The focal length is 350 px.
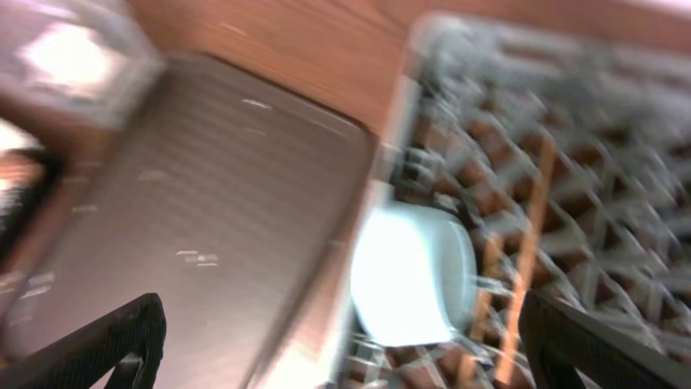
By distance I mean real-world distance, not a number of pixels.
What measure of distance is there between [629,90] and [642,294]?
0.618 ft

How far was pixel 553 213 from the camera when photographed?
350 millimetres

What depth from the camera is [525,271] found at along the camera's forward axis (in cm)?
33.8

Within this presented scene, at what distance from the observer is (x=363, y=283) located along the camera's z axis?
0.249 m

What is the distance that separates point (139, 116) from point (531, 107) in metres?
0.455

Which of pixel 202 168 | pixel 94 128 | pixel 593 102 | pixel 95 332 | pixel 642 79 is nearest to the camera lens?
pixel 95 332

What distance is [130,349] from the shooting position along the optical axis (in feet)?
0.254

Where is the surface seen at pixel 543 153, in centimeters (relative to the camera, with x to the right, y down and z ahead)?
(20.9, -4.0, 36.2)

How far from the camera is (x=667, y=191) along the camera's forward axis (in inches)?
13.25

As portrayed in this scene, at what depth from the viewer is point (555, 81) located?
33.4 cm

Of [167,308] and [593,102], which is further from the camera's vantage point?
[167,308]

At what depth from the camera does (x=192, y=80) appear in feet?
1.427

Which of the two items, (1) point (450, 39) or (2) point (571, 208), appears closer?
(1) point (450, 39)

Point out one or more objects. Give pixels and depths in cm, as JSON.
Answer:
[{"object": "light blue cup", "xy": [410, 271], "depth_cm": 24.4}]

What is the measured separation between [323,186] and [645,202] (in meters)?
0.320

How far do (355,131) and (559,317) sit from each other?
0.336 m

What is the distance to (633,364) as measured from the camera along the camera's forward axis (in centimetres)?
6.0

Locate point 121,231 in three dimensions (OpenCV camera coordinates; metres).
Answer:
(-0.254, 0.045, 0.400)
